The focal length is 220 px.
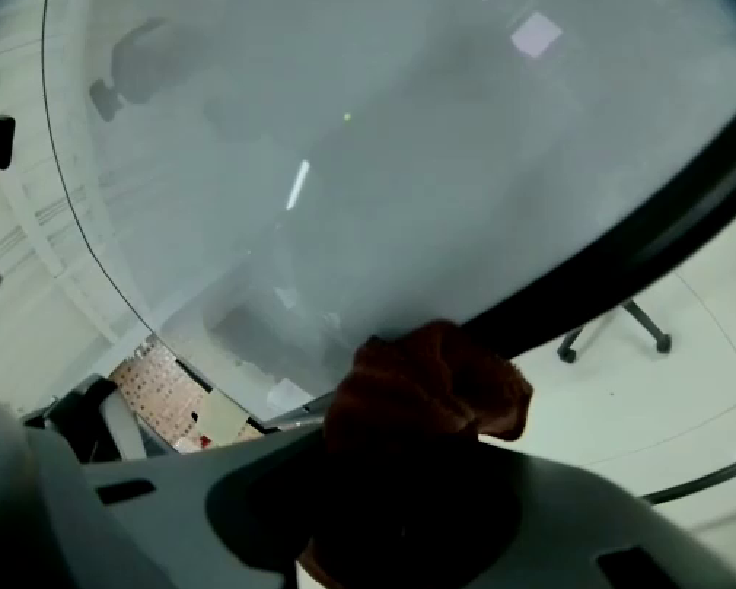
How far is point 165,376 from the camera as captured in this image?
1786 millimetres

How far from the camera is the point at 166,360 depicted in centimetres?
187.7

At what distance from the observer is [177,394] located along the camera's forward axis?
177.5 cm

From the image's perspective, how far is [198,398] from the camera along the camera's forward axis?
1889 millimetres
